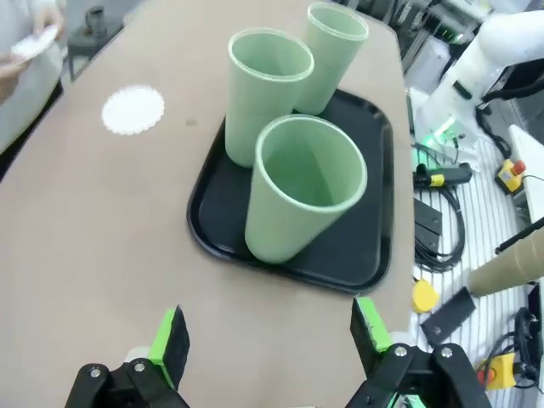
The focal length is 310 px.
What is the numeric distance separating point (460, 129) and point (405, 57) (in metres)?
1.675

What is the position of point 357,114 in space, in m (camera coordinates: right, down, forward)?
(0.152, -0.160, 0.501)

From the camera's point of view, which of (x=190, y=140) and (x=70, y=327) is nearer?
(x=70, y=327)

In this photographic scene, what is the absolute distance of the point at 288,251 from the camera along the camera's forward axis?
0.990ft

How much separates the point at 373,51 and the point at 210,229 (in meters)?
0.565

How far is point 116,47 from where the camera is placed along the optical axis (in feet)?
1.555

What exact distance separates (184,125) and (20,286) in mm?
310

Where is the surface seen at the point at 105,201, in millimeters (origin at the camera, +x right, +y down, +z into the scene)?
(-202, -8, 346)

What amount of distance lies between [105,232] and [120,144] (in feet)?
0.423

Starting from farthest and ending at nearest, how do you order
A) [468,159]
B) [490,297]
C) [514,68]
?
[514,68] > [468,159] > [490,297]

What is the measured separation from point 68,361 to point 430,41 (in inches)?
94.42

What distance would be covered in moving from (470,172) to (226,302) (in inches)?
26.64

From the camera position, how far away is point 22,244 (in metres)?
0.294

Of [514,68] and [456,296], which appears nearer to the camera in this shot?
[456,296]

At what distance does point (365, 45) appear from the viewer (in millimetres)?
632

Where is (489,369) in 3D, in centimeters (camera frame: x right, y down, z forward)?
(43.1, 31.8, 43.1)

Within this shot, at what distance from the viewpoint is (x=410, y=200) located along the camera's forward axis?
443mm

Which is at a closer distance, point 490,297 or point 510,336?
point 510,336

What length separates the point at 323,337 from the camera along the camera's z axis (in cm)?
32.5

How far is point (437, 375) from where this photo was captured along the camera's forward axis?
0.266 feet

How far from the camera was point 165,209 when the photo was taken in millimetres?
358

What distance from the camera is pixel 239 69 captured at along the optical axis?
26.6 cm

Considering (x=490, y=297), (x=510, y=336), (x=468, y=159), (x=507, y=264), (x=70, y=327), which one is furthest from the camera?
(x=468, y=159)
